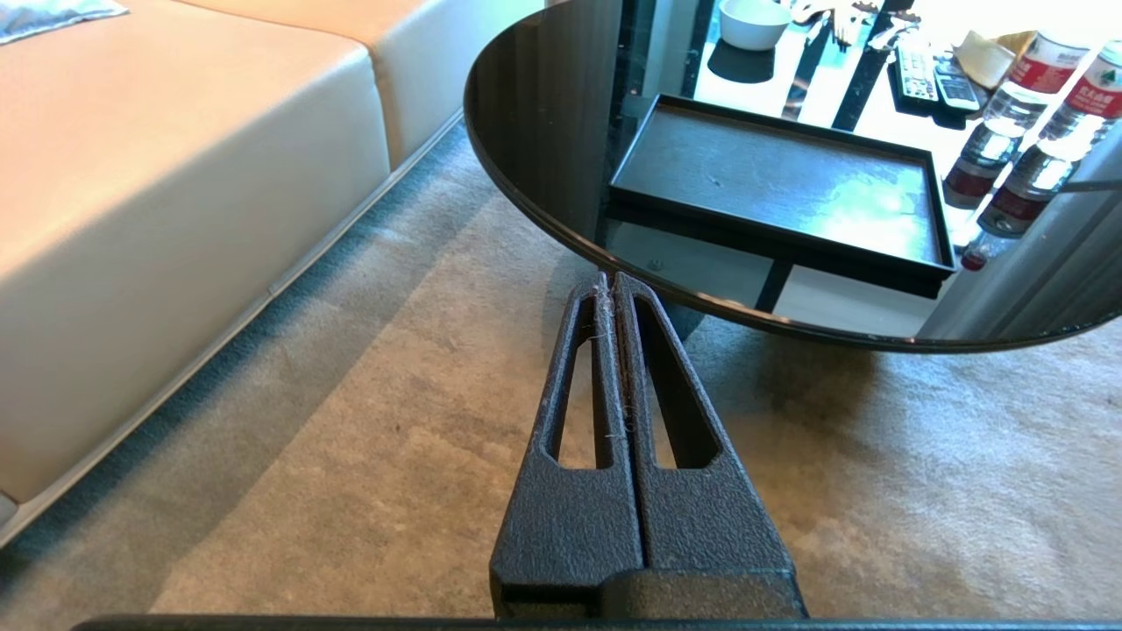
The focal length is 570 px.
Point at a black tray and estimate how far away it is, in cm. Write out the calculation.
Location: (812, 195)
Endpoints: (628, 149), (946, 228)
Apparent span = √((946 - 628)² + (228 - 149)²) = 328 px
Physical span ≈ 36.2 cm
Depth = focal length · physical span / apparent span = 570 · 36.2 / 328 = 62.9 cm
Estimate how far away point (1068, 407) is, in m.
1.007
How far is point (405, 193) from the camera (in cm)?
136.9
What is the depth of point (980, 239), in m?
0.619
